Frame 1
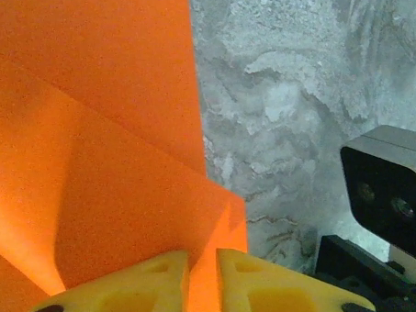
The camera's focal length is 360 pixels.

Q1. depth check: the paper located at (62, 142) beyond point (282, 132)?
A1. No.

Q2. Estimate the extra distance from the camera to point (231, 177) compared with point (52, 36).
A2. 5.7 cm.

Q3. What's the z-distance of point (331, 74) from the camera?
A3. 16.6 cm.

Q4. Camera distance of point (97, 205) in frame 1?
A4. 7.5 cm.

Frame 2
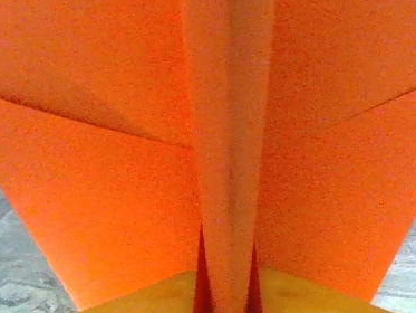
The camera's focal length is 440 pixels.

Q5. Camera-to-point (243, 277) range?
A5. 6.7 cm.

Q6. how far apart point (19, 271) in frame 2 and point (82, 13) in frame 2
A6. 5.5 cm.

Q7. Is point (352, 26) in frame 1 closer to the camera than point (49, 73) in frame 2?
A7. No.

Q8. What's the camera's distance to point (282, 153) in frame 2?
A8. 8.3 cm.

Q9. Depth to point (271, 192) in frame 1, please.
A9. 14.9 cm.

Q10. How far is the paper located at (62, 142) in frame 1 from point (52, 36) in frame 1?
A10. 2.2 cm.

